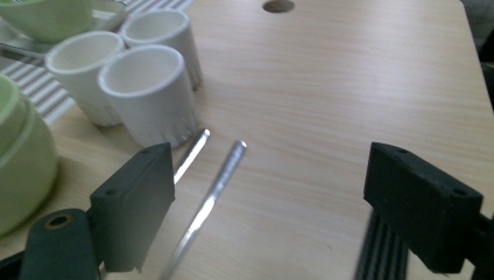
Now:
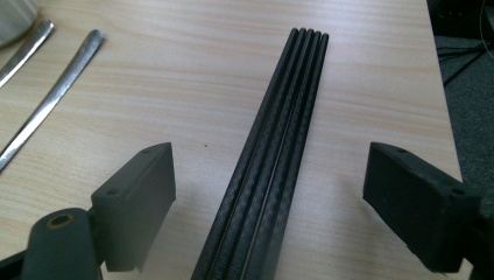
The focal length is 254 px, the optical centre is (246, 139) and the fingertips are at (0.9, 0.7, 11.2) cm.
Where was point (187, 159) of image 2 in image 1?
[316, 256]
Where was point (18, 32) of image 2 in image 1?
[187, 135]
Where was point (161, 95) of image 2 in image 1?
[290, 199]
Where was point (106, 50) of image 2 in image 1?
[247, 156]
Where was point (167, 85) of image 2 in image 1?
[294, 192]
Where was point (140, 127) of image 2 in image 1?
[278, 225]
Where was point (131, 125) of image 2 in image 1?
[271, 222]
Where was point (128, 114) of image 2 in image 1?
[268, 212]
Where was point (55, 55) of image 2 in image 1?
[211, 156]
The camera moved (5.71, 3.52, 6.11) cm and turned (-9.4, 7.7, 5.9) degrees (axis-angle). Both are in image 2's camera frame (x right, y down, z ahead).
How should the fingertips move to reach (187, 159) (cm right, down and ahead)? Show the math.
Same point in image 1: (316, 256)
Lens distortion: small
Corrected for the turn = (316, 256) rotated by (9.4, -7.7, -5.9) degrees = (286, 201)
Disparity in x = 286 - 187 = 99 px
Pixels from centre = 286 - 246 = 40 px
Depth = (focal length × move right - pixels from centre × move ahead) / disparity = (254 × 5.71 - 40 × 6.11) / 99 = (1450.34 - 244.4) / 99 = 1205.94 / 99 = 12.2 cm
Right of the camera = (x - centre x) × depth / focal length = (187 - 246) × 12.2 / 254 = -2.8 cm
Down from the camera = (y - centre y) × depth / focal length = (159 - 139) × 12.2 / 254 = 1.0 cm
Offset = (right, down, depth) - fingertips = (-2.8, 1.0, 12.2) - (0.9, 0.7, 11.2) = (-3.7, 0.3, 1.0) cm
If I closed now, would that point be between the fingertips? maybe
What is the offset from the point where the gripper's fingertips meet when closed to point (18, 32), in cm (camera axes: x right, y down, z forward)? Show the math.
Same point in image 1: (187, 135)
Lens distortion: small
Corrected for the turn = (187, 135) rotated by (9.4, -7.7, -5.9) degrees = (146, 100)
Disparity in x = 146 - 18 = 128 px
Pixels from centre = 146 - 246 = -100 px
Depth = (focal length × move right - pixels from centre × move ahead) / disparity = (254 × 5.71 - (-100) × 6.11) / 128 = (1450.34 - (-611)) / 128 = 2061.34 / 128 = 16.1 cm
Right of the camera = (x - centre x) × depth / focal length = (18 - 246) × 16.1 / 254 = -14.5 cm
Down from the camera = (y - centre y) × depth / focal length = (32 - 139) × 16.1 / 254 = -6.8 cm
Offset = (right, down, depth) - fingertips = (-14.5, -6.8, 16.1) - (0.9, 0.7, 11.2) = (-15.4, -7.5, 4.9) cm
If I closed now, would that point be between the fingertips? no
